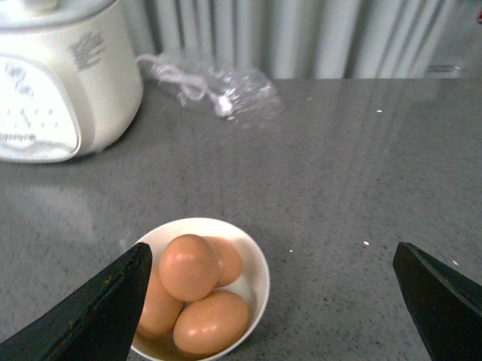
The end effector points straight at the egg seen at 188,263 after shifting 4.3 cm to the left and 7.3 cm down.
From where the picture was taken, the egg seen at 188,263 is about 19.6 cm away.
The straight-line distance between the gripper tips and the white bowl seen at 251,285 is 15.2 cm.
